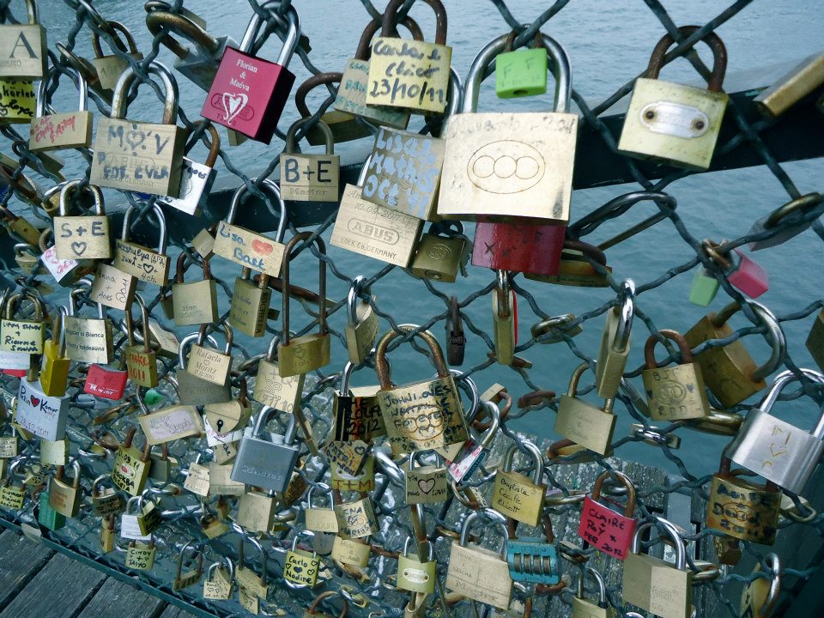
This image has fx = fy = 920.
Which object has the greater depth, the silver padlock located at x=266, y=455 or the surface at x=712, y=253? The silver padlock located at x=266, y=455.
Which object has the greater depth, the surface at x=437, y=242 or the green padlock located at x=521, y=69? The surface at x=437, y=242.
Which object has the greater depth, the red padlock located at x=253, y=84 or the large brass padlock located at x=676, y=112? The red padlock.
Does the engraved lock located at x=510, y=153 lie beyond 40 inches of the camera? Nope.
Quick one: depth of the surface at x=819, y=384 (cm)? 46.6 centimeters.
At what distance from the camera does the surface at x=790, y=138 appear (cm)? 40.4 centimeters.
